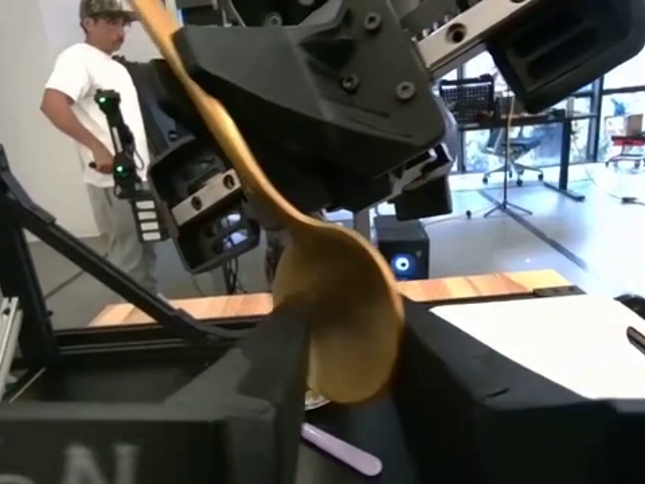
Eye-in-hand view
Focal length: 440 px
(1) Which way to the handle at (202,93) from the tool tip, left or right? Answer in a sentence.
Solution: The answer is left.
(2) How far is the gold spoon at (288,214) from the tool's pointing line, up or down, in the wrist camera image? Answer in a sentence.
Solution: The gold spoon at (288,214) is 2.7 cm up.
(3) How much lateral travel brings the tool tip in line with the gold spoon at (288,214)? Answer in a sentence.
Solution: That's 1.6 cm to the left.
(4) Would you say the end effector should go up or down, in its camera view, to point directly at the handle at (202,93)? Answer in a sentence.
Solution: That's a move up.
